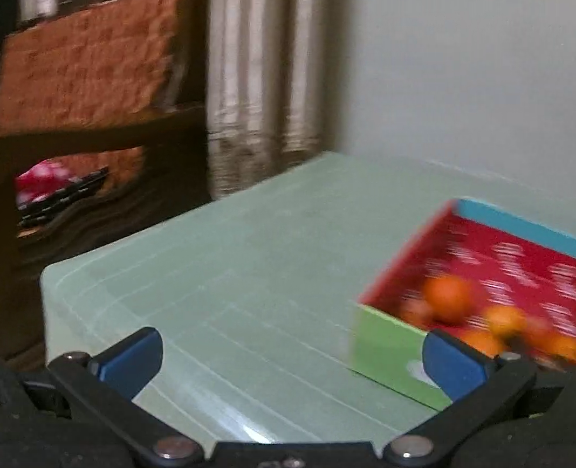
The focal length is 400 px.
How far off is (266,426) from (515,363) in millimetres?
174

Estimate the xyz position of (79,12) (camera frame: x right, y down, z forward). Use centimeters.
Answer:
(-64.7, -68.2, 98.4)

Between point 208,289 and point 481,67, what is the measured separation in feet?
1.726

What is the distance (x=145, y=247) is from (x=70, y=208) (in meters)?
0.373

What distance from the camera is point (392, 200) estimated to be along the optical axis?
536 mm

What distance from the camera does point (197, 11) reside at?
0.698m

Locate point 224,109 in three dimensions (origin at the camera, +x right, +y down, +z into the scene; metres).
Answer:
(-0.116, -0.227, 0.706)

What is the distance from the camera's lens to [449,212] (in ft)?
1.294

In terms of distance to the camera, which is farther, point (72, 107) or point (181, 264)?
point (72, 107)

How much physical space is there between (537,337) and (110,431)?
0.987 ft

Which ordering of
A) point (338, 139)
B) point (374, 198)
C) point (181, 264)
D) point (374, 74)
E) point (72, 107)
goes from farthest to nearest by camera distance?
point (72, 107)
point (338, 139)
point (374, 74)
point (374, 198)
point (181, 264)

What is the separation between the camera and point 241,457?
0.189 ft

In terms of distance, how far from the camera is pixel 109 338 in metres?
0.284

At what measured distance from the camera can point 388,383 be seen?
9.69 inches

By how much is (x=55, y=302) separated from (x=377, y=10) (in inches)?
25.71

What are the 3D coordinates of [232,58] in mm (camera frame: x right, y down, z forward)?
(-99, -308, 657)

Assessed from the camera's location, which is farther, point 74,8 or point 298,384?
point 74,8

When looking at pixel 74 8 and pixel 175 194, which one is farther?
pixel 74 8

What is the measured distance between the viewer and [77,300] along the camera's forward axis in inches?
12.56

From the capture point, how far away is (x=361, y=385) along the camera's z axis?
0.252 m

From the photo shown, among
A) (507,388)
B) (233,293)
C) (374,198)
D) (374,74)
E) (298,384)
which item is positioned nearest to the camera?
(507,388)

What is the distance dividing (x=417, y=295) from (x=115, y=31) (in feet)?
3.052

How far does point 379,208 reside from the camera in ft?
1.672
